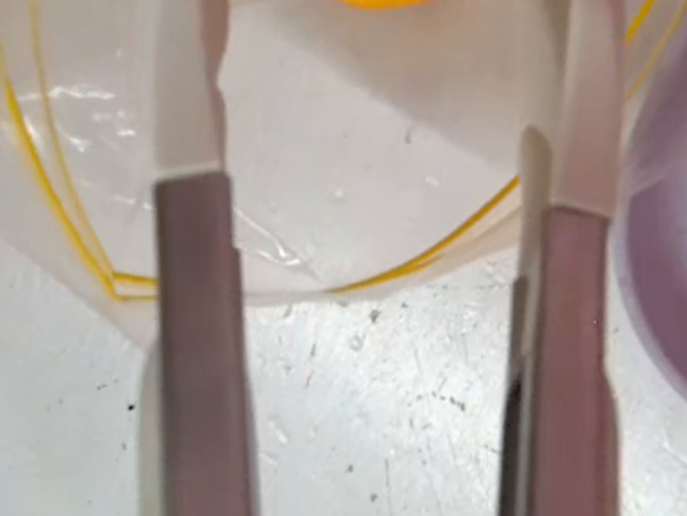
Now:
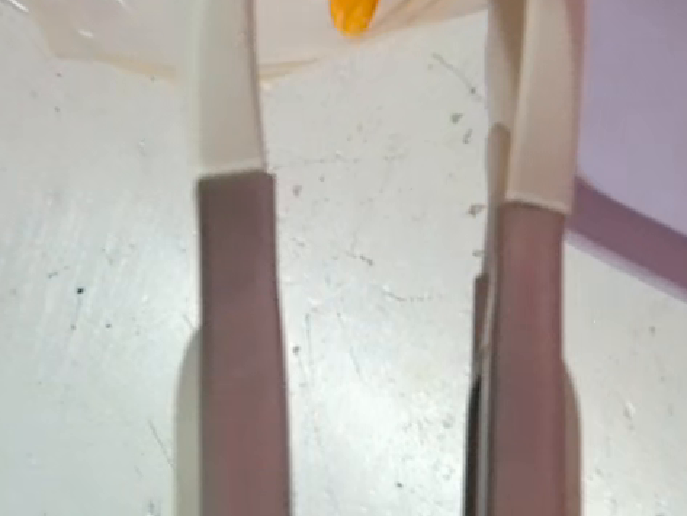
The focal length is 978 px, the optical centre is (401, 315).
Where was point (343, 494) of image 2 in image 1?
out of view
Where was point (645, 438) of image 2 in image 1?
out of view
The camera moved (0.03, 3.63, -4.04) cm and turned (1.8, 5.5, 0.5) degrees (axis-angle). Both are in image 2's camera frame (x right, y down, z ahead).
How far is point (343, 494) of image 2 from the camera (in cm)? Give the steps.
Same point in image 1: out of view, so can't triangulate
Depth by eye ≈ 26.0 cm
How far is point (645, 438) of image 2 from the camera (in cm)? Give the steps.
Same point in image 1: out of view, so can't triangulate
Depth by eye ≈ 22.7 cm
